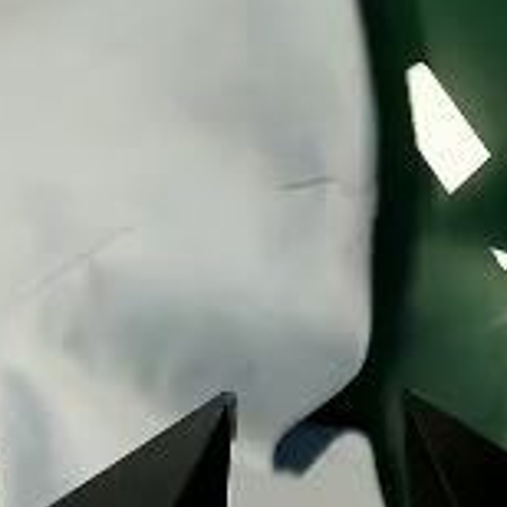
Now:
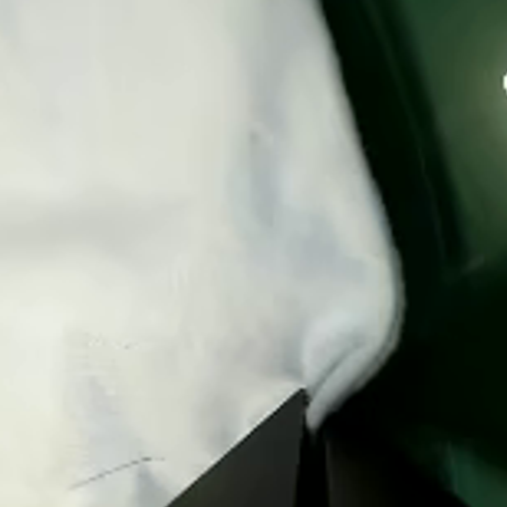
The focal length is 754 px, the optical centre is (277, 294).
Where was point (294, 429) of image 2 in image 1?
on the gripper
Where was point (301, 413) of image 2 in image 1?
on the gripper
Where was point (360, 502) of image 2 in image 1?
on the gripper
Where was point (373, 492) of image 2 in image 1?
on the gripper
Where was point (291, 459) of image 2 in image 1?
on the gripper
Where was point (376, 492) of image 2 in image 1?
on the gripper
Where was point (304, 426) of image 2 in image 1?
on the gripper
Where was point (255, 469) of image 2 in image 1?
on the gripper
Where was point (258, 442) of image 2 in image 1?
on the gripper
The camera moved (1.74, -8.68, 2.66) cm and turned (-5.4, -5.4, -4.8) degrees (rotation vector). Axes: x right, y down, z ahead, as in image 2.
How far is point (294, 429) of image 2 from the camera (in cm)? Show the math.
Same point in image 1: it moves with the camera, so can't triangulate
Depth ≈ 14.3 cm
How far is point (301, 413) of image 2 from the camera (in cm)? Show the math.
Same point in image 1: it moves with the camera, so can't triangulate
Depth ≈ 15.3 cm
